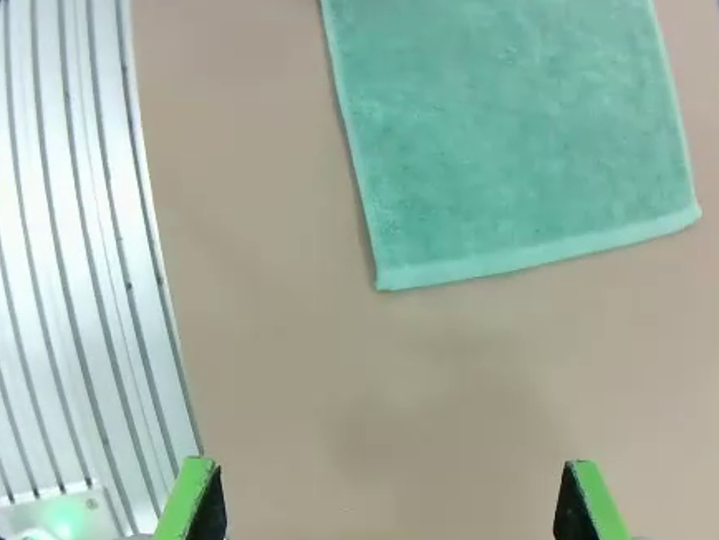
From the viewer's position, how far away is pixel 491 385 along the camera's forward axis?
0.470 meters

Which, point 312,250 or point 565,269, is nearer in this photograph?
point 312,250

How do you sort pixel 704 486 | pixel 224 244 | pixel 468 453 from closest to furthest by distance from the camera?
1. pixel 224 244
2. pixel 468 453
3. pixel 704 486

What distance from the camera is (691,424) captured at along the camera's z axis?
1.733 ft

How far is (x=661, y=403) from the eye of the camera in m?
0.516

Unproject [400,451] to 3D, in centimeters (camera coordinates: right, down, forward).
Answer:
(3.1, 14.1, 45.1)

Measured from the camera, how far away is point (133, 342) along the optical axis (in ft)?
1.742

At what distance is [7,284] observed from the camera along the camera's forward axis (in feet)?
1.645

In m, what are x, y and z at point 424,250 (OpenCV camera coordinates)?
(0.050, -0.015, 0.453)

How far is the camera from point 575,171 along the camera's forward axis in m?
0.487

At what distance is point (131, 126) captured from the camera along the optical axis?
20.73 inches

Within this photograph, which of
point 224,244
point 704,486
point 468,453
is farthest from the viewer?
point 704,486

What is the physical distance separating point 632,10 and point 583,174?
18.7 centimetres

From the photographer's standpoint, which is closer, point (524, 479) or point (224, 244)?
point (224, 244)

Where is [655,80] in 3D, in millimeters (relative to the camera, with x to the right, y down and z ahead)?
(283, -188, 512)

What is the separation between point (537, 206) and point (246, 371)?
267 mm

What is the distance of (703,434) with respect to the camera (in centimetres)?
53.4

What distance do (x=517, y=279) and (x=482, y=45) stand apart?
0.196 metres

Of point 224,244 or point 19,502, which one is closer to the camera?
point 224,244

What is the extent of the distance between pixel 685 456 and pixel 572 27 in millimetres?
436

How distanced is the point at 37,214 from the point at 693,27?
684mm

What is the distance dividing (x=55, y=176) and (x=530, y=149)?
16.86 inches

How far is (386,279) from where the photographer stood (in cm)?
44.6
